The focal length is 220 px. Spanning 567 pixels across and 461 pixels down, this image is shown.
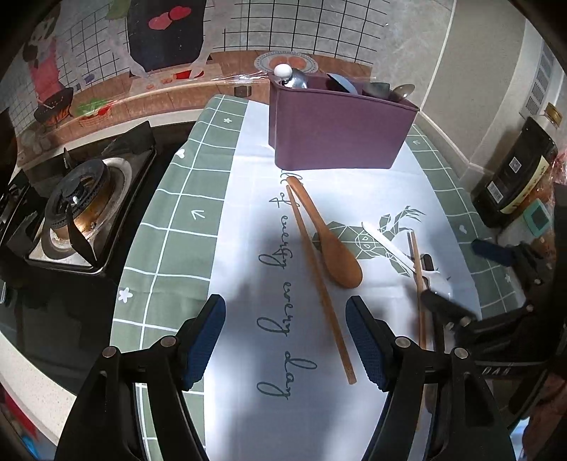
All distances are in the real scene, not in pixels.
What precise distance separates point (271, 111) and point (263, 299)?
21.6 cm

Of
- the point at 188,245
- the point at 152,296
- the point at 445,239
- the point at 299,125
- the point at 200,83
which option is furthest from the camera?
the point at 200,83

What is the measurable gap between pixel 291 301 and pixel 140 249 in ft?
0.466

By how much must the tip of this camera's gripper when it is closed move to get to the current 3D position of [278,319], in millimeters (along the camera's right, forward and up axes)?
(-5, 31, -27)

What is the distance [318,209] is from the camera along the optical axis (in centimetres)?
23.0

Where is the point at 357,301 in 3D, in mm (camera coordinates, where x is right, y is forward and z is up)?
(37, 103, -31)

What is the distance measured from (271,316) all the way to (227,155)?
20.8 centimetres

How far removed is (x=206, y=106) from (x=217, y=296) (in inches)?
13.61

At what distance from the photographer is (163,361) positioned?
0.061 metres

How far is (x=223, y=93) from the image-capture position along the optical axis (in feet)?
1.102

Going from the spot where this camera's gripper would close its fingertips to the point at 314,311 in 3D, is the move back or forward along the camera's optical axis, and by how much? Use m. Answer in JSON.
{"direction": "forward", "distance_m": 0.037}

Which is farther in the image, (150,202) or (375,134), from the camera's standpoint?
(375,134)

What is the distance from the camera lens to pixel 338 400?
12.9cm

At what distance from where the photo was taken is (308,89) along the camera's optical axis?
172 mm

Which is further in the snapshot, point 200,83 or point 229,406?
point 200,83

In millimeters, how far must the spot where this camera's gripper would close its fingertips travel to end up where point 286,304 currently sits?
42

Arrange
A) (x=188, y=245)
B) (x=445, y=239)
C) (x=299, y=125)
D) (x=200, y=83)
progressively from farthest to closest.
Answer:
(x=200, y=83) > (x=445, y=239) > (x=299, y=125) > (x=188, y=245)

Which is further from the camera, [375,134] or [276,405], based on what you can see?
[375,134]

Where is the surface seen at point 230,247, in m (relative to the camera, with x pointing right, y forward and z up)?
(-0.049, 0.194, -0.007)

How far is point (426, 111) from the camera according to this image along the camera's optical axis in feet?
1.136

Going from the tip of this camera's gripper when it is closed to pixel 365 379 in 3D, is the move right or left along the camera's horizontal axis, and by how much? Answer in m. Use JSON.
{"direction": "right", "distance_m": 0.065}

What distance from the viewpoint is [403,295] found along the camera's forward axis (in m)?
0.180

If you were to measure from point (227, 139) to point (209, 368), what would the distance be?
11.07 inches

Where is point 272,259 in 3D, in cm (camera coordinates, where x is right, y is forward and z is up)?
(-1.1, 19.2, -1.7)

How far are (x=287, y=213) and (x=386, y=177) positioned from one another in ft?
0.532

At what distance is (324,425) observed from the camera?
0.385ft

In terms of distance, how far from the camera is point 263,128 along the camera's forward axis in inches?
12.19
